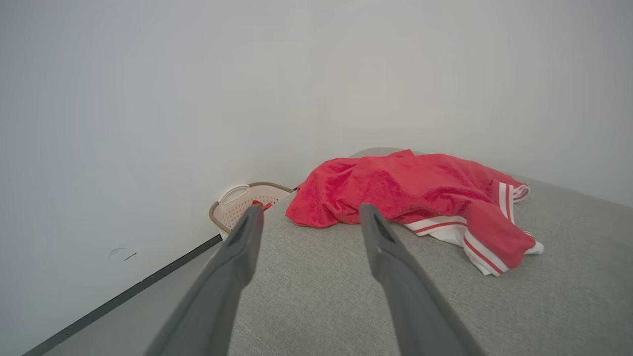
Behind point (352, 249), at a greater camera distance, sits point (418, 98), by thirty-seven centimetres.
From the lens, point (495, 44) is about fifty-one centimetres away.
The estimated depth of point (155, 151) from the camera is sixty-two centimetres.
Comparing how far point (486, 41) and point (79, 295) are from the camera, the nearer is point (486, 41).
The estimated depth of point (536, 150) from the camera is fifty-four centimetres.
